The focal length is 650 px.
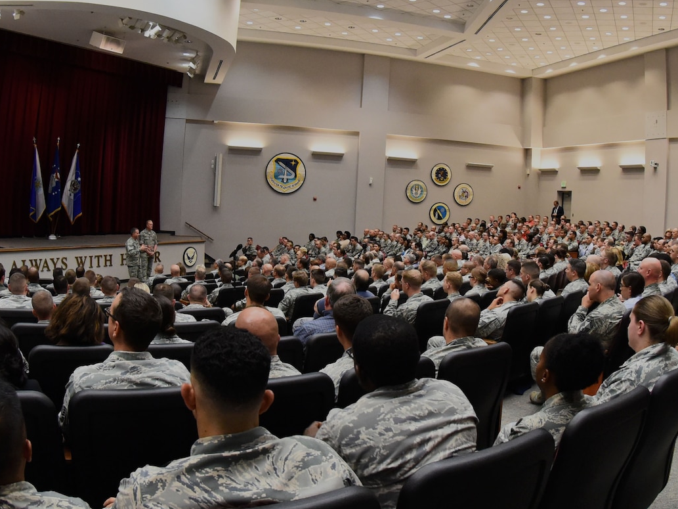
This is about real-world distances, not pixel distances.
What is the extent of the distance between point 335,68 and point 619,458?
663 inches

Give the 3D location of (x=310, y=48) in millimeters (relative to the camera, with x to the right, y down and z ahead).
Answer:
(-767, -5638, 17578)

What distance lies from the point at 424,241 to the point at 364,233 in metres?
2.43

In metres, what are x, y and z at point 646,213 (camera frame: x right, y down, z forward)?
(8.25, -1.10, 17.04)

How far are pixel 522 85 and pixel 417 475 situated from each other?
21.2 m

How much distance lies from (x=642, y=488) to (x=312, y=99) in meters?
16.1

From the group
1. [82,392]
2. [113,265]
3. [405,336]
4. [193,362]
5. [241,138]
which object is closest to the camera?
[193,362]

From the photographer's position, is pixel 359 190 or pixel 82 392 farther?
pixel 359 190

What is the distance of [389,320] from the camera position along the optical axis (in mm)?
1926

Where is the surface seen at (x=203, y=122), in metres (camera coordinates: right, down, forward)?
(-3.43, -3.39, 16.68)

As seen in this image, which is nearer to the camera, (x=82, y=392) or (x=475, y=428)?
(x=475, y=428)

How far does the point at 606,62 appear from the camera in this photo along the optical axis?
18.1 meters

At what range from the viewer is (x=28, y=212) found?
1379cm

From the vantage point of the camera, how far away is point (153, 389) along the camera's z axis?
2367 millimetres

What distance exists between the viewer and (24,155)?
1362 centimetres

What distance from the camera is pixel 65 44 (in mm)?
13262

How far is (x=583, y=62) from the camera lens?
60.0 feet

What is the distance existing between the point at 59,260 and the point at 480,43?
1145 centimetres

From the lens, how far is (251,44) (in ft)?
56.1

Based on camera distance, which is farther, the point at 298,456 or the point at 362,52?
the point at 362,52

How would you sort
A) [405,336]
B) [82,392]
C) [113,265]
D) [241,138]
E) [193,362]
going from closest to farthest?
[193,362], [405,336], [82,392], [113,265], [241,138]

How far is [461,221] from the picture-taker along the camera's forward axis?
19895 millimetres

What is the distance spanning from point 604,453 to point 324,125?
16237 mm
